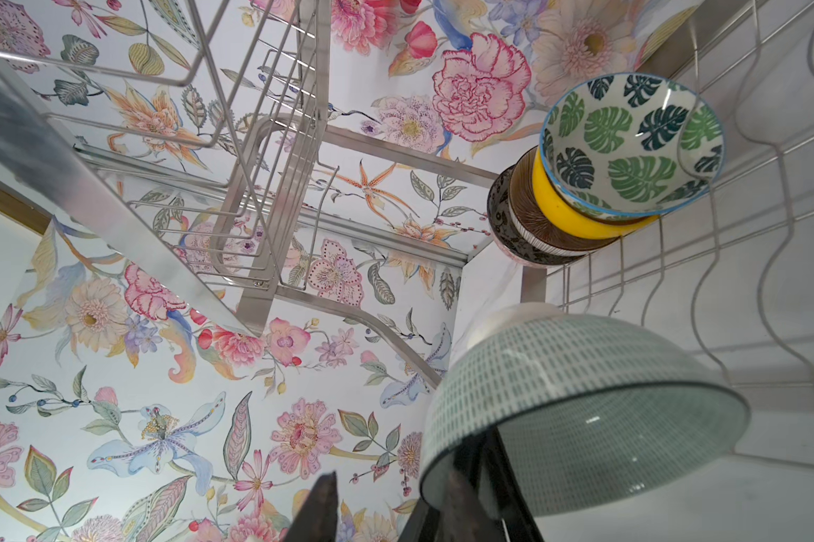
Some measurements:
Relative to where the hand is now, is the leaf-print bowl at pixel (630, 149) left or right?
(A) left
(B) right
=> (B)
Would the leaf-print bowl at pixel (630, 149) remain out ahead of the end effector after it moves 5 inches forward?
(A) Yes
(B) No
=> (A)
